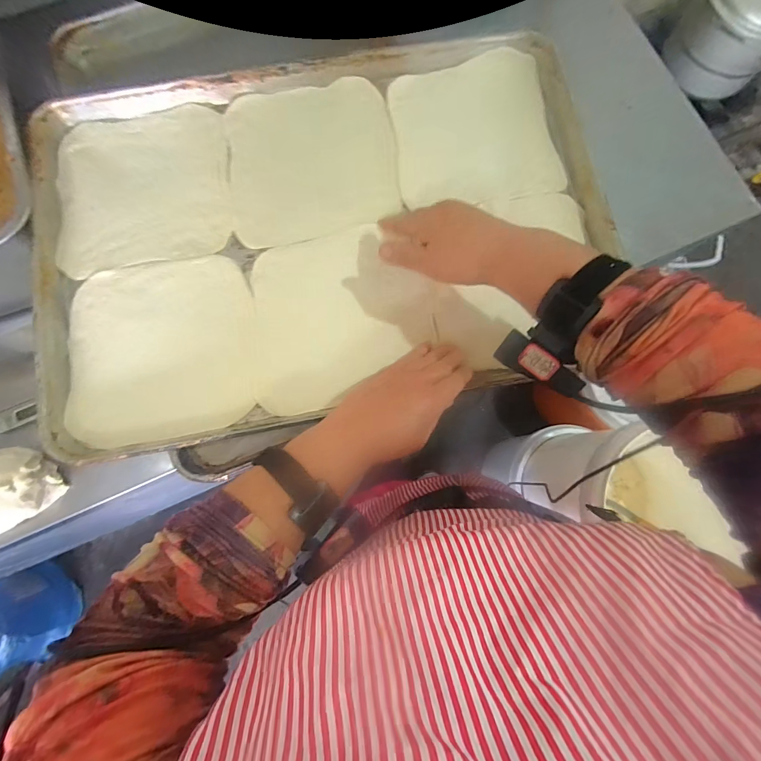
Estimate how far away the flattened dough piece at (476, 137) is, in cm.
41.5
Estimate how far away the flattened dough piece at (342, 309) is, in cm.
38.9
